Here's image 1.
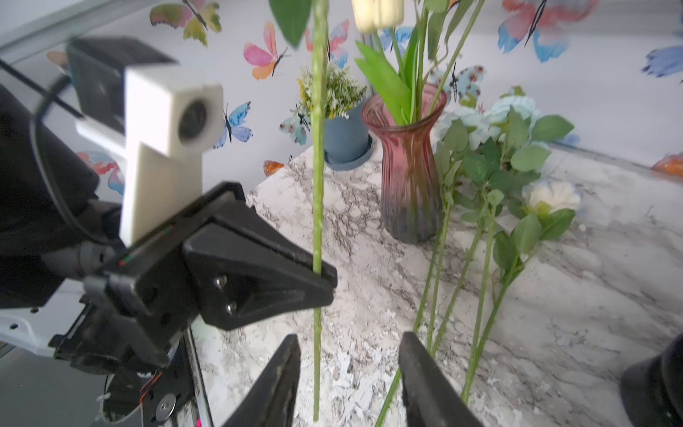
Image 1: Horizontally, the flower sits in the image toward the right.
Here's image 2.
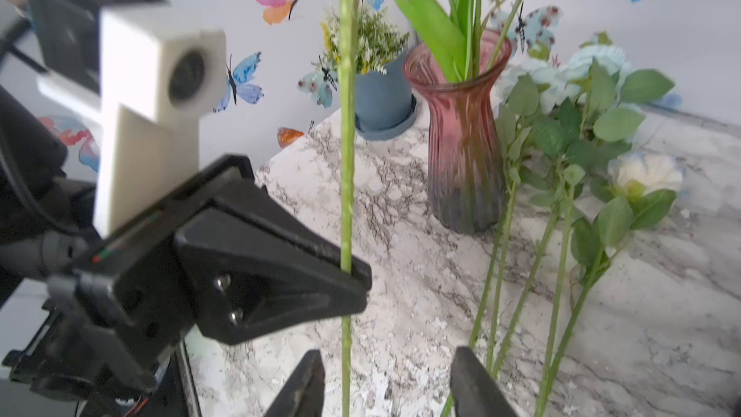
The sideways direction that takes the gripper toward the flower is right.
